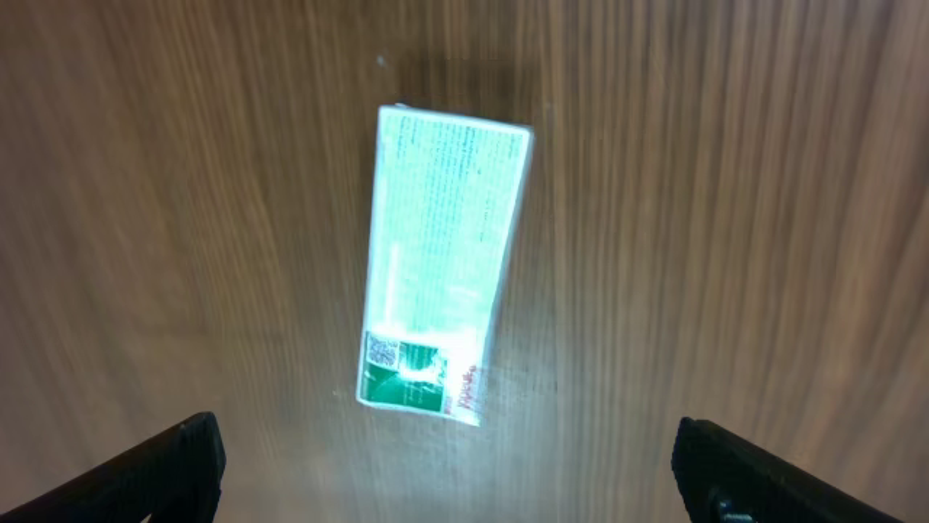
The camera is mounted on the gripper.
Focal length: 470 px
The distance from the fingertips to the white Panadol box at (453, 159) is 9.3 cm.
